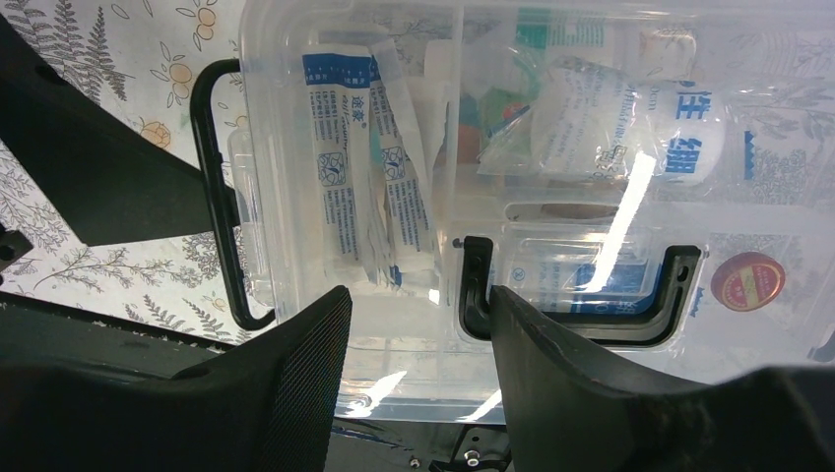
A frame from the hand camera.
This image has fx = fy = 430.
**Question:** Is the black U-shaped handle seen at x=222, y=213 left or right of the robot hand?
**Answer:** left

**Question:** Forward distance along the gripper's axis, fingertips to the black U-shaped handle seen at x=222, y=213? (in millimetres)
**Answer:** 26 mm

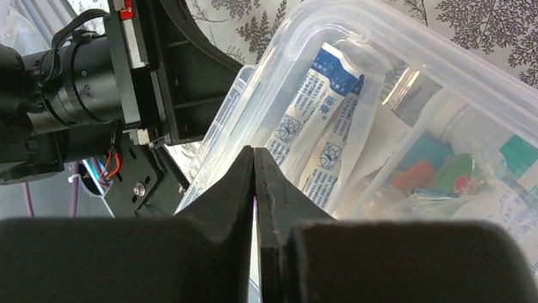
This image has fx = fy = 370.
**Question:** Is the green label seen at x=522, y=154 left or right of the robot hand?
**Answer:** right

**Question:** Forward distance along the gripper's axis, fingertips to the green label seen at x=522, y=154? (in millimetres)
**Answer:** 20 mm

